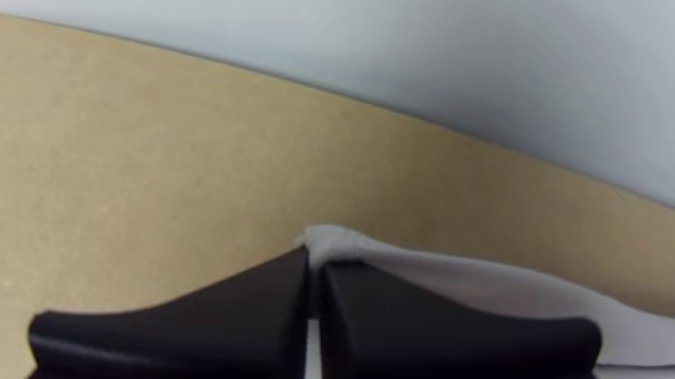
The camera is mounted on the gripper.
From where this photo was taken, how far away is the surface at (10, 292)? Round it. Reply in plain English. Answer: Somewhere near 12 cm.
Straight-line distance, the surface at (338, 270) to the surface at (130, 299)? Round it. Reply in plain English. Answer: About 10 cm, straight-line.
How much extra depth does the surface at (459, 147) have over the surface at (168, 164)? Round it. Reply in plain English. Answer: 5 cm behind.
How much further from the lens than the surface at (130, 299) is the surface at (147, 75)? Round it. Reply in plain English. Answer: Looks like 5 cm.
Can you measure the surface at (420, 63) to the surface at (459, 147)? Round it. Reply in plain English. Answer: 5 cm or so.
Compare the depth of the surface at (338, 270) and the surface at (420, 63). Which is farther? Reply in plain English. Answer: The surface at (420, 63) is further.
